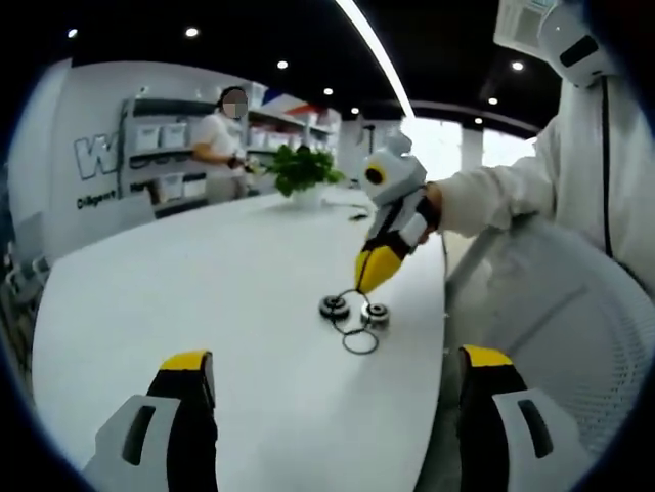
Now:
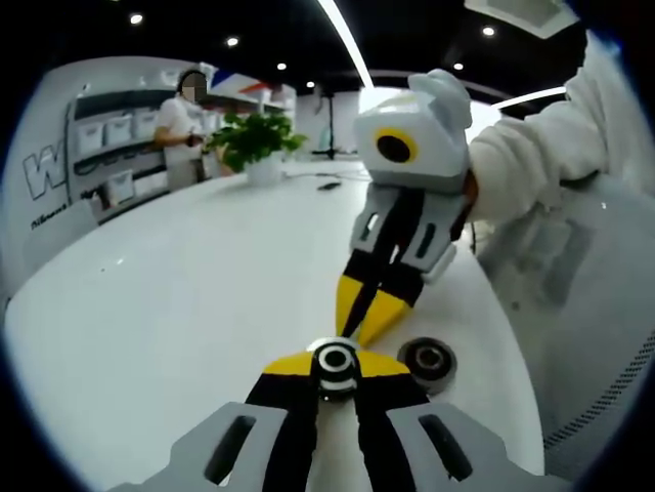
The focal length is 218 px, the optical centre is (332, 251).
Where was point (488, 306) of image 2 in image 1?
[434, 302]
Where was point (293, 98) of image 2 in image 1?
[338, 123]
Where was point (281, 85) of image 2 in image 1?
[327, 109]
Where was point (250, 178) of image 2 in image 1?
[296, 201]
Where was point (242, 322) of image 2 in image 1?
[292, 288]
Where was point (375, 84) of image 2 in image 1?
[415, 114]
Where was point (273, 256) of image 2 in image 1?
[312, 260]
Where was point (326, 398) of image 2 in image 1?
[328, 317]
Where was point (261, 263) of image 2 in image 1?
[304, 263]
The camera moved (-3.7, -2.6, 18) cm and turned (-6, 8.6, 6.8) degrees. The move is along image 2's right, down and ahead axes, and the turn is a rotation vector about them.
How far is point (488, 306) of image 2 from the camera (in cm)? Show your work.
Same point in image 1: (434, 302)
Lens distortion: too large to triangulate
Estimated depth ≈ 17.8 cm
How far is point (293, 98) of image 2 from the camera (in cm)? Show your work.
Same point in image 1: (338, 123)
Lens distortion: too large to triangulate
Estimated depth ≈ 390.4 cm
